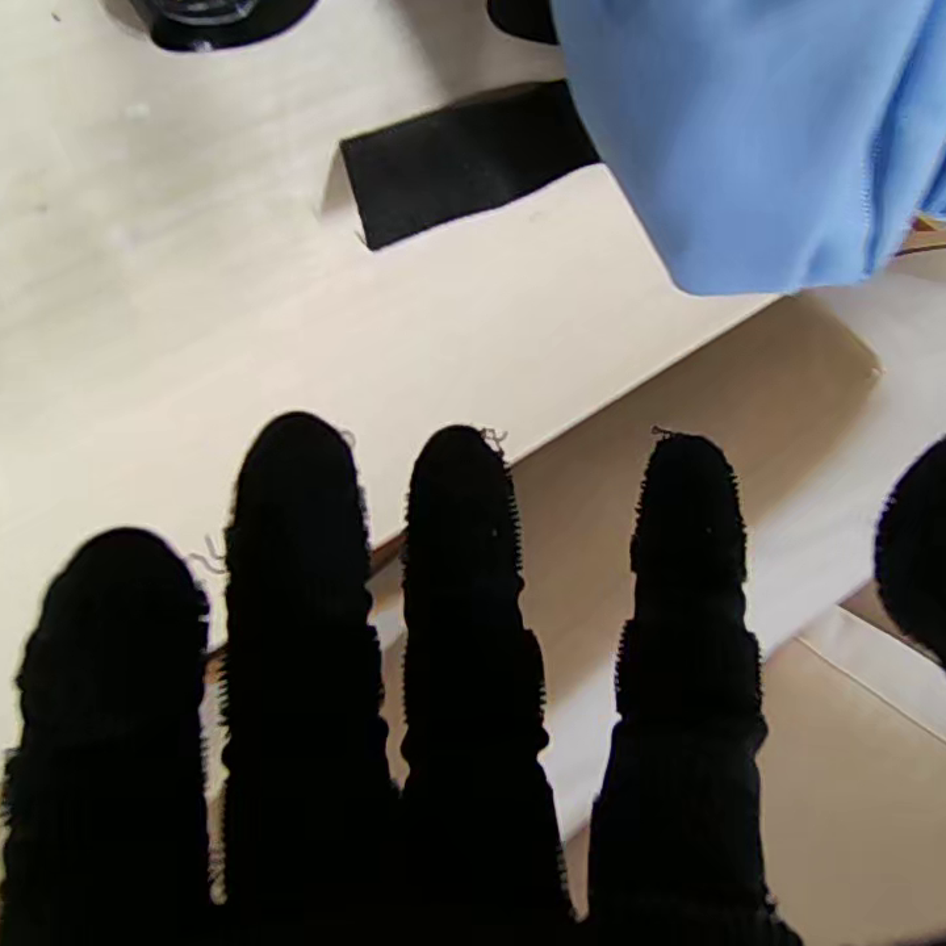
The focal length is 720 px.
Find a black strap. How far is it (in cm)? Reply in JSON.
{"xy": [464, 158], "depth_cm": 18.0}
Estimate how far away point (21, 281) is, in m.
0.141
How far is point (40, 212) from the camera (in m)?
0.133
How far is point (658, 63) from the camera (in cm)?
11.6
